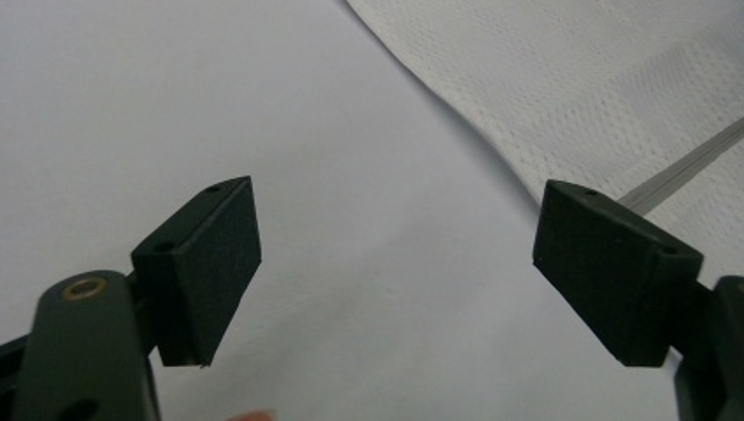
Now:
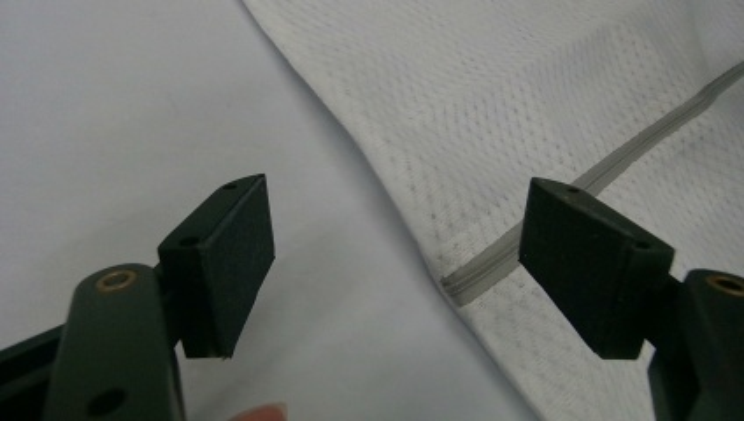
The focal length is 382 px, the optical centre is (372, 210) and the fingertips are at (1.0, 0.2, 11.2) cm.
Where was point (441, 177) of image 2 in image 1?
[558, 159]
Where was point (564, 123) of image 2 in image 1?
[651, 123]
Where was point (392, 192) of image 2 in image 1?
[520, 171]
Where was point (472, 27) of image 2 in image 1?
[560, 52]
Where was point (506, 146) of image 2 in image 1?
[602, 141]
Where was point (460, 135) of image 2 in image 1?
[563, 133]
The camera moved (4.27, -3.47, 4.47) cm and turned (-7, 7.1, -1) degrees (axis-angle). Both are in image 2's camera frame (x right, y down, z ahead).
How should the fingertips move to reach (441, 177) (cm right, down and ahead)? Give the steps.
Same point in image 1: (558, 159)
Lens distortion: small
Without the rotation = (558, 159) rotated by (7, -7.1, 1) degrees = (507, 117)
Shift in x = 507 - 441 = 66 px
Pixels from centre = 507 - 372 = 135 px
Depth = (focal length * move right - pixels from centre * move ahead) / shift = (382 * 4.27 - 135 * 4.47) / 66 = (1631.14 - 603.45) / 66 = 1027.69 / 66 = 15.6 cm
Right of the camera = (x - centre x) * depth / focal length = (441 - 372) * 15.6 / 382 = 2.8 cm
Down from the camera = (y - centre y) * depth / focal length = (177 - 210) * 15.6 / 382 = -1.3 cm
From the fingertips = (right, down, depth) - fingertips = (2.8, -1.3, 15.6) - (1.0, 0.2, 11.2) = (1.8, -1.5, 4.4) cm
If I closed now, would that point be between the fingertips? no
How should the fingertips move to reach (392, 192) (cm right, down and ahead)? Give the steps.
Same point in image 1: (520, 171)
Lens distortion: small
Without the rotation = (520, 171) rotated by (7, -7.1, 1) degrees = (471, 128)
Shift in x = 471 - 392 = 79 px
Pixels from centre = 471 - 372 = 99 px
Depth = (focal length * move right - pixels from centre * move ahead) / shift = (382 * 4.27 - 99 * 4.47) / 79 = (1631.14 - 442.53) / 79 = 1188.61 / 79 = 15.0 cm
Right of the camera = (x - centre x) * depth / focal length = (392 - 372) * 15.0 / 382 = 0.8 cm
Down from the camera = (y - centre y) * depth / focal length = (192 - 210) * 15.0 / 382 = -0.7 cm
From the fingertips = (right, down, depth) - fingertips = (0.8, -0.7, 15.0) - (1.0, 0.2, 11.2) = (-0.2, -0.9, 3.8) cm
If I closed now, would that point be between the fingertips? no
